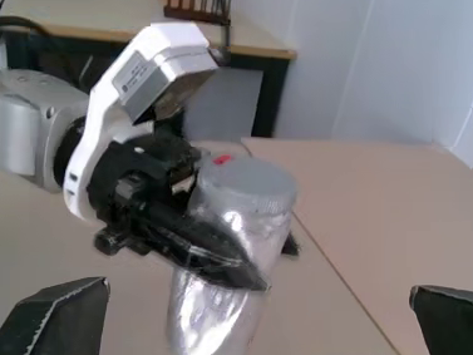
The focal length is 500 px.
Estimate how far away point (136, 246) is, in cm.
26.3
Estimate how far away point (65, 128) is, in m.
0.281
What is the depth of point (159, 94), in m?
0.230
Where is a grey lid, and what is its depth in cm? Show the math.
Pixel: (235, 183)
Edge pixels: (199, 179), (296, 189)
Apparent size = sqrt((296 - 199)^2 + (189 - 179)^2) = 98 px
Real size ≈ 4.8 cm
Depth = focal length * real size / apparent size = 500 * 4.8 / 98 = 24.5 cm
